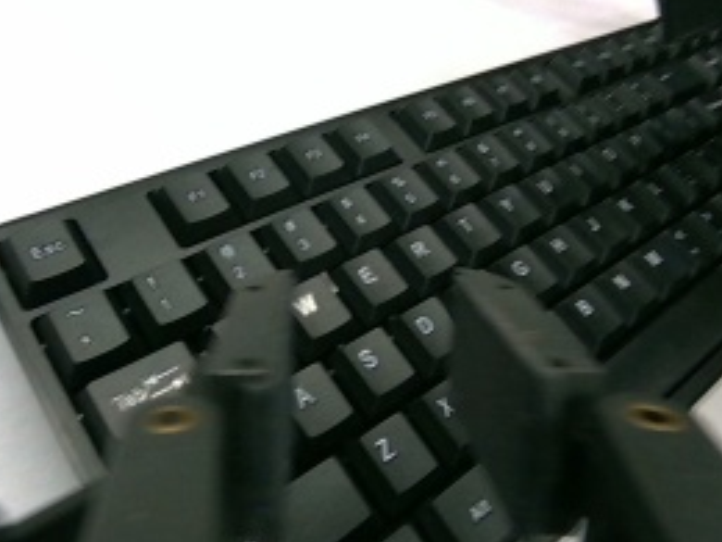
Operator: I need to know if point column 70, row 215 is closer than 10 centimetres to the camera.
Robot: no
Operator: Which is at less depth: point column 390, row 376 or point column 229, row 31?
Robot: point column 390, row 376
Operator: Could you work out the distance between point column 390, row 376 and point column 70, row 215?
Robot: 8.6 centimetres
